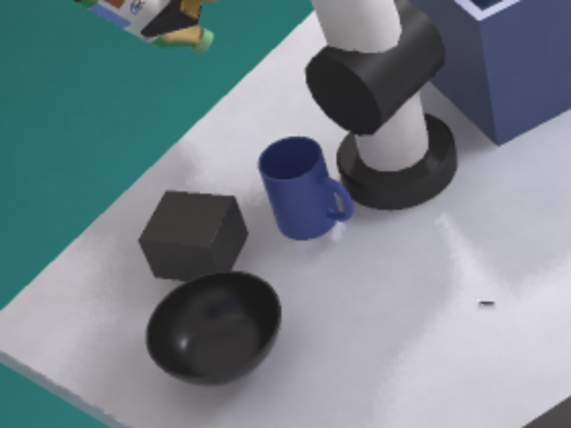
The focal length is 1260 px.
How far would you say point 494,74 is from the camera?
1295 millimetres

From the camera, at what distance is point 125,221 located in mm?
1414

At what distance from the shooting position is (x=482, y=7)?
5.039 ft

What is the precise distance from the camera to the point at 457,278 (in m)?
1.240

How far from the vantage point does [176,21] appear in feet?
4.674
